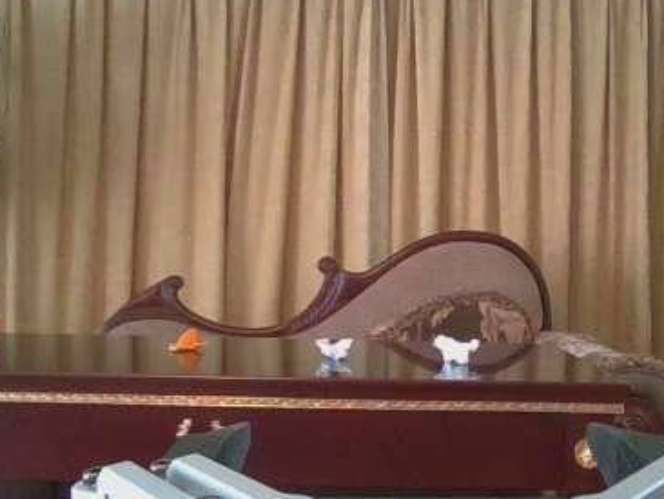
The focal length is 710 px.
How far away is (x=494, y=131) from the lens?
315.3 centimetres

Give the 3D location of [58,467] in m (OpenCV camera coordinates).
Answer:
(-0.377, 0.304, 1.004)

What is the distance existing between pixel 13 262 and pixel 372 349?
2.433 meters

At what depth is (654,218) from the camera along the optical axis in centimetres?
308.8

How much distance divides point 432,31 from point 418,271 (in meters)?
1.196

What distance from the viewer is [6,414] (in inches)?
39.56

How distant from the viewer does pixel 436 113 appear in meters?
3.133

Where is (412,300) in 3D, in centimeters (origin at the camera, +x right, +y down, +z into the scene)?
(29.1, 18.1, 250.1)

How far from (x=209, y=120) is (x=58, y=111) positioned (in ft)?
2.178

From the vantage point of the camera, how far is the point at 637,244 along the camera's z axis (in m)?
3.039

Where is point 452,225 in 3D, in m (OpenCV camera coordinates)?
(0.541, -0.104, 3.129)

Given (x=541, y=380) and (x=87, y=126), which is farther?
(x=87, y=126)

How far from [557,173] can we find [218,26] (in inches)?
63.80

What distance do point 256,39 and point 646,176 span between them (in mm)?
1826

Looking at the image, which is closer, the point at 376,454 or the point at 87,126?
the point at 376,454

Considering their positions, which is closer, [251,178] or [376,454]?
[376,454]

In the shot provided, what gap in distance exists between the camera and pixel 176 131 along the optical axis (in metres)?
3.197

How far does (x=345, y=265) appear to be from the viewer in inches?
122.05

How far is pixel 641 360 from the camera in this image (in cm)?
169.4

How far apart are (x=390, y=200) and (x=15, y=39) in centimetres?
178.2

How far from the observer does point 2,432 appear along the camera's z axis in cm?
100.6
